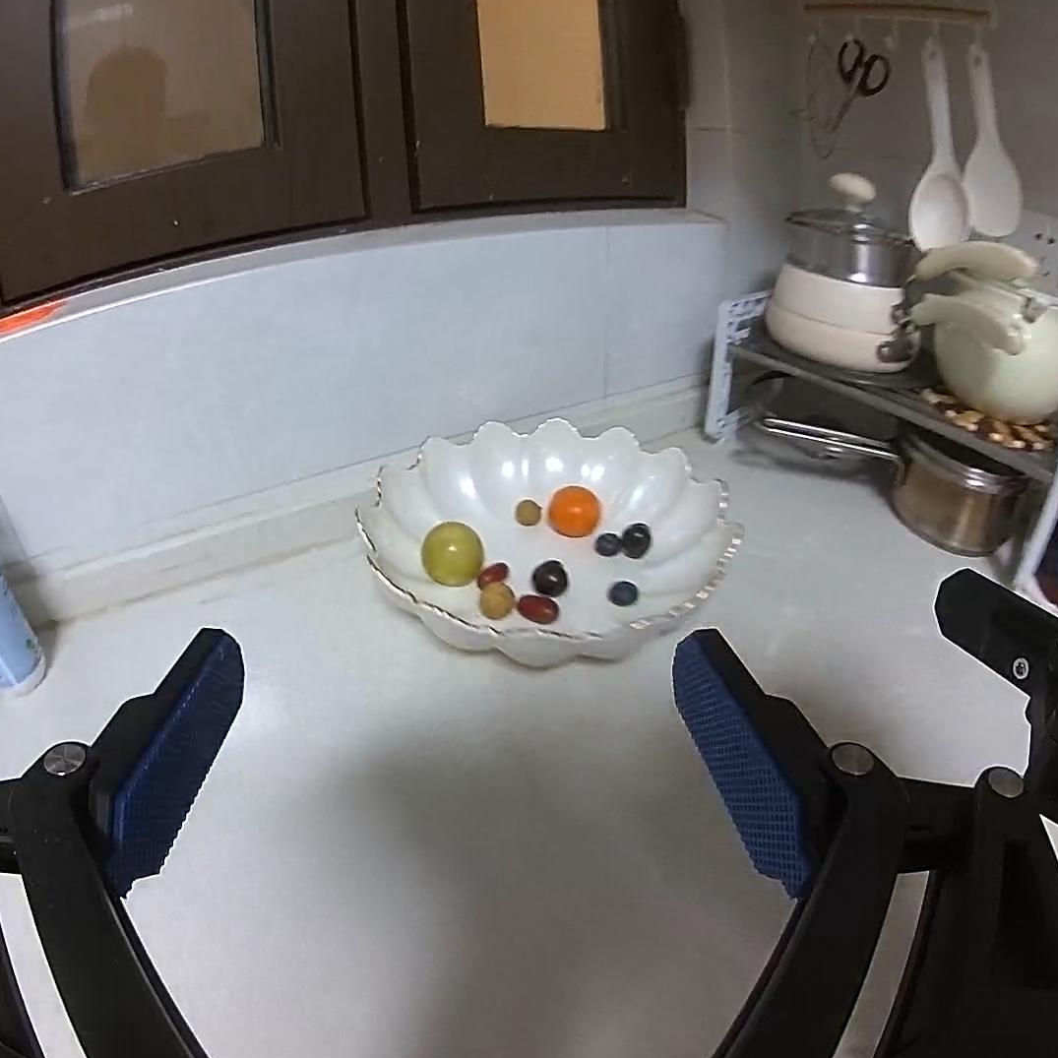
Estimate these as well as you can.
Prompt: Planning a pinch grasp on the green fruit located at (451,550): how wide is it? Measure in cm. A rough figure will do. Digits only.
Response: 5

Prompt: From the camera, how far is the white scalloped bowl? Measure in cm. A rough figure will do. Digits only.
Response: 54

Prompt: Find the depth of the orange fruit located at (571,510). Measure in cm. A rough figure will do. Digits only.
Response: 49

